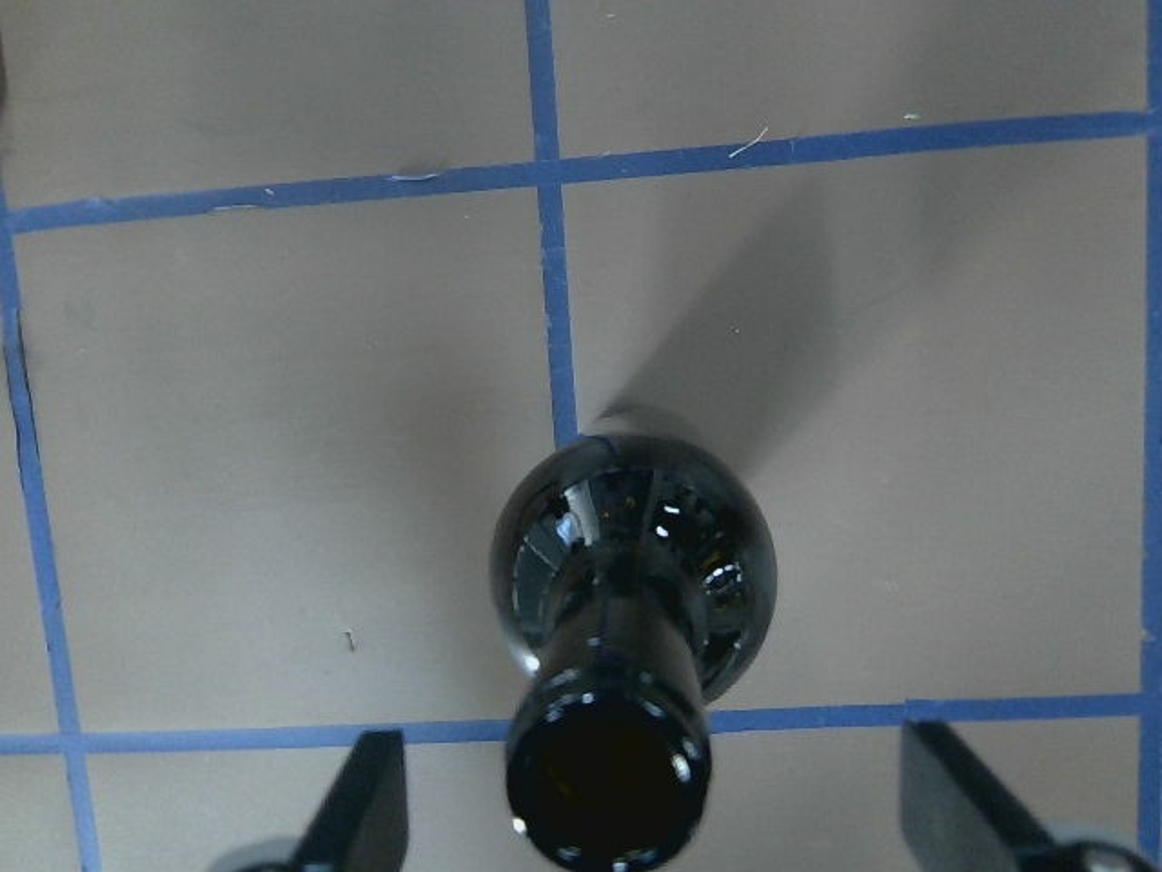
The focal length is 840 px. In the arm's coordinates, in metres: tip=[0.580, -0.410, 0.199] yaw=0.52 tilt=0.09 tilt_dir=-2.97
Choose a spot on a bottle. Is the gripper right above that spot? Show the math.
Bottle: at (625, 584)
Going straight down, the gripper lands at: (648, 746)
Error right in the image ≈ -0.004 m
Error up in the image ≈ 0.029 m
Image right, in the arm's axes = (cos(yaw), sin(yaw)) = (cos(0.52), sin(0.52)) = (0.868, 0.497)
Image up, in the arm's axes = (-sin(yaw), cos(yaw)) = (-0.497, 0.868)
Move = error right * image right + error up * image up = -0.004 * (0.868, 0.497) + 0.029 * (-0.497, 0.868) = (-0.018, 0.023) m
Goal = tip + move = (0.580, -0.410) + (-0.018, 0.023) = (0.562, -0.387) m
Length of the move = sqrt((-0.018)^2 + 0.023^2) = 0.029 m
Lined up (within 0.02 m)? 0.029 >= 0.02, so no
